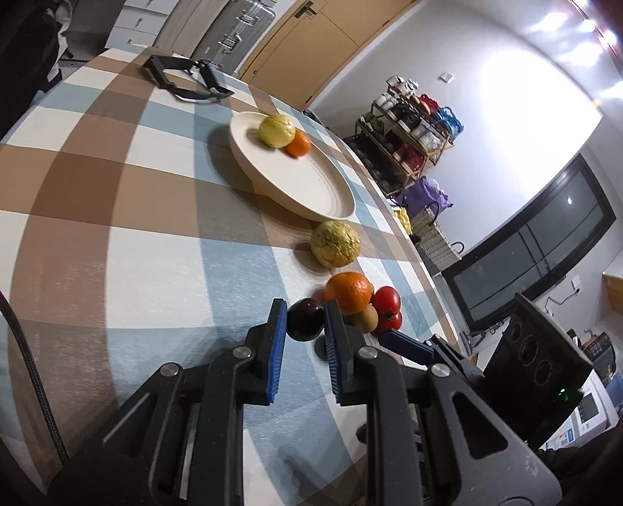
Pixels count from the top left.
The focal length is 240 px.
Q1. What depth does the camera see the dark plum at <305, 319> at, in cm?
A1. 13.2cm

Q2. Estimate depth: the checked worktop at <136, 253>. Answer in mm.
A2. 137mm

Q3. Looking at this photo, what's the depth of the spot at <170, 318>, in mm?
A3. 131mm

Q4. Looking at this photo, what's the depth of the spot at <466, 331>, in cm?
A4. 220.4cm

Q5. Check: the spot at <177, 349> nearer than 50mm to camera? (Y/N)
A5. N

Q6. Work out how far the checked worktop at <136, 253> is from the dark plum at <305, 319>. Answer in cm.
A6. 12.3cm

